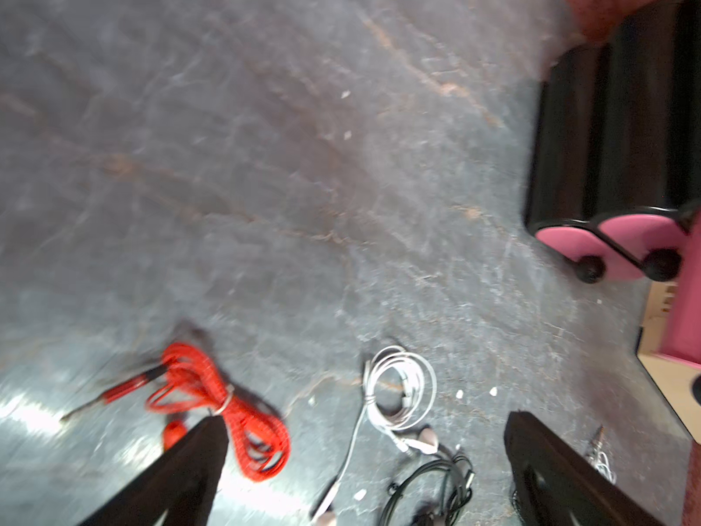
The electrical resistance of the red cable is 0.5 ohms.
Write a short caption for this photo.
Coiled cables on a marbled surface
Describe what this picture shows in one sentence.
A gripper is held above a gray marbled surface with coiled red, white and black cables on it, beside a black and pink unit with round knobs.
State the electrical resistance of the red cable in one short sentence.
The red cable has a resistance of 0.5 ohms.
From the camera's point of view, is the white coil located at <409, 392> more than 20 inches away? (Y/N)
N
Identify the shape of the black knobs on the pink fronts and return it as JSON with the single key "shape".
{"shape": "round"}
